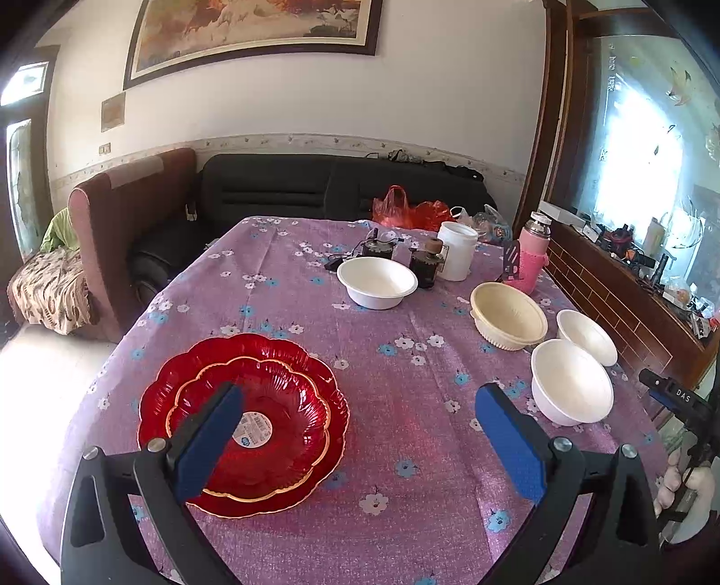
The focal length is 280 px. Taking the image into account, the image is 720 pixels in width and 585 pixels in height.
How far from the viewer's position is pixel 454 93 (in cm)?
133.4

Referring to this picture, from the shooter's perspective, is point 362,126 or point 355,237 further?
point 362,126

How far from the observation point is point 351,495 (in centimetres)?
20.7

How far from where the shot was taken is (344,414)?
0.781 feet

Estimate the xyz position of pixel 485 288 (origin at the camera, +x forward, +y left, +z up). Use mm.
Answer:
(452, -221, 27)

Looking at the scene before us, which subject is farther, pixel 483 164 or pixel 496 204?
pixel 496 204

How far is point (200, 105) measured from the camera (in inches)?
50.31

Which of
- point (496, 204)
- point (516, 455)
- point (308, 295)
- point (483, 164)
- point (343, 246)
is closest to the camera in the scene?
point (516, 455)

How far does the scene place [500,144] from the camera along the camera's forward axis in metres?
1.52

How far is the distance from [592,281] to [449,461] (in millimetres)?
1147

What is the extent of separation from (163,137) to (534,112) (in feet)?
8.86

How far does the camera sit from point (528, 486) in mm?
61

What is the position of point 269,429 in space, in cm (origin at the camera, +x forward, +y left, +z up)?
(24.9, 9.2, -12.8)

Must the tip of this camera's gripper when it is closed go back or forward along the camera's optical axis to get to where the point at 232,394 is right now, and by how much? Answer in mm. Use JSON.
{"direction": "back", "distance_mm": 30}

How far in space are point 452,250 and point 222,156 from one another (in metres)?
1.59

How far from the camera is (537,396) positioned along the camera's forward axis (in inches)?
11.43

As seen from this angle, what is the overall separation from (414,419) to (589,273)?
1165 millimetres

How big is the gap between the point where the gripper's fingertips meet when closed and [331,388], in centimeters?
14.4

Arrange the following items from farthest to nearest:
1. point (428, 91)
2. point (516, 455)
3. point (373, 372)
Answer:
point (428, 91)
point (373, 372)
point (516, 455)

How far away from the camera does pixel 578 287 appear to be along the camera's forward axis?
98.0 centimetres

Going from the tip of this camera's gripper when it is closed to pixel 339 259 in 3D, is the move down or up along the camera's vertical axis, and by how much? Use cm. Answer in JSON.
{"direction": "up", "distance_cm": 12.0}

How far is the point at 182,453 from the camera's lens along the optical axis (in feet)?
0.20

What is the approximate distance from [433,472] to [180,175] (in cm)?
188.0

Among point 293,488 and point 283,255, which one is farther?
point 283,255

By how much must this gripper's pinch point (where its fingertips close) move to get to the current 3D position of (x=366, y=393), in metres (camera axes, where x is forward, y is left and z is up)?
(0.183, -0.009, -0.070)

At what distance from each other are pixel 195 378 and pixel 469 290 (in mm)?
503

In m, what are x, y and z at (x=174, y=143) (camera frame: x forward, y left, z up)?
(1.403, 1.322, 1.141)
